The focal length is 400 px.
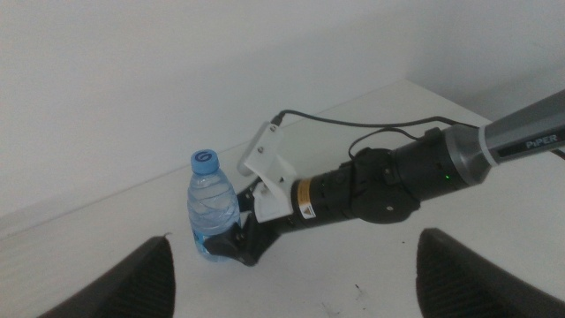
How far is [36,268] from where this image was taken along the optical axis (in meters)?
0.56

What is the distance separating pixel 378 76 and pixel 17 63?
26.26 inches

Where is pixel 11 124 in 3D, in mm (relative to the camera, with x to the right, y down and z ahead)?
(-363, -49, 527)

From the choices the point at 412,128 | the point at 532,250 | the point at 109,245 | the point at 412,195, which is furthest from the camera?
the point at 412,128

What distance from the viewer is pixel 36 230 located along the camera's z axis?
24.19 inches

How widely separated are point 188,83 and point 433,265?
58.8cm

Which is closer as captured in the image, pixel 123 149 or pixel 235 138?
pixel 123 149

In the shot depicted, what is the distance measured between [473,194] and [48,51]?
63.9 centimetres

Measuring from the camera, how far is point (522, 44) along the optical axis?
2.734ft

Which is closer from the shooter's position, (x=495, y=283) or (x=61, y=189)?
(x=495, y=283)

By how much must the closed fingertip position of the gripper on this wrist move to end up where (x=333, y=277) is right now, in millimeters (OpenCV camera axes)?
(57, 124, 406)

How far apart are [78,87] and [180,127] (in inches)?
6.78

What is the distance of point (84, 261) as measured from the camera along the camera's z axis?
1.859 ft

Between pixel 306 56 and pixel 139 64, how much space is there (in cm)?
30.3

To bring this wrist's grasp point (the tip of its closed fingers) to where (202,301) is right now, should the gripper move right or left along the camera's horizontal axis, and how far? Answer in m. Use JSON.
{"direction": "left", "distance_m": 0.110}

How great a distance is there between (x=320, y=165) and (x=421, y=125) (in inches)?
9.10

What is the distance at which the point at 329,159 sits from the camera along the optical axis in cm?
71.7

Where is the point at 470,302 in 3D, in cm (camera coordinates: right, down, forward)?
(4.1, 3.1, 8.8)

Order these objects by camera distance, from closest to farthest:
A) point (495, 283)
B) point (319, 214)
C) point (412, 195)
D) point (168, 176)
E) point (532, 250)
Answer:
1. point (495, 283)
2. point (412, 195)
3. point (319, 214)
4. point (532, 250)
5. point (168, 176)

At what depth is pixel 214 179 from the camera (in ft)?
1.54

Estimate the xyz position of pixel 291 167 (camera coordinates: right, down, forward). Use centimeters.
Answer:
(0.6, 0.7, 45.6)

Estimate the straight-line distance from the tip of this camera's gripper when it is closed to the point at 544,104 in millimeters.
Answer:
283

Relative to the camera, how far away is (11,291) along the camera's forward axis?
0.53m

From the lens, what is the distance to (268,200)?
1.458 ft

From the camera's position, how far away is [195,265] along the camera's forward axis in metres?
0.55

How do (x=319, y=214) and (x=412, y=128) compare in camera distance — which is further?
(x=412, y=128)

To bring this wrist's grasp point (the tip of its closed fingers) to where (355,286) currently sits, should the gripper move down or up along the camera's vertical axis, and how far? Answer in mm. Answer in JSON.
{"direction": "down", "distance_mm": 132}
